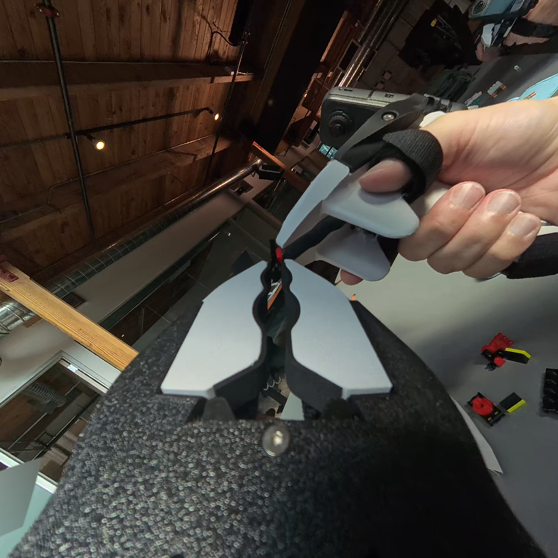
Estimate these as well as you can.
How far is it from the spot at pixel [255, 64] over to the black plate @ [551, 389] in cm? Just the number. 566
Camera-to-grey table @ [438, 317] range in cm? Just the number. 35
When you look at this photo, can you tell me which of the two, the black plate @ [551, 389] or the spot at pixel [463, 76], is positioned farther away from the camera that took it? spot at pixel [463, 76]
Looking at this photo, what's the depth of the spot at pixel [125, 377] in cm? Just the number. 7
